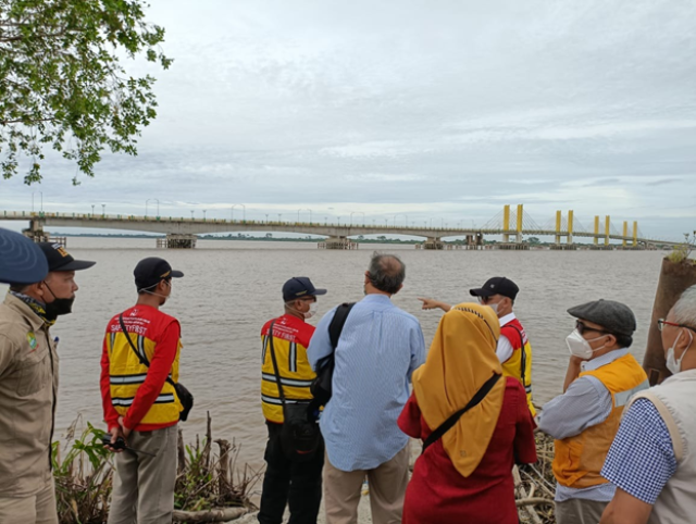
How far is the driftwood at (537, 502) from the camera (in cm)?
413.3
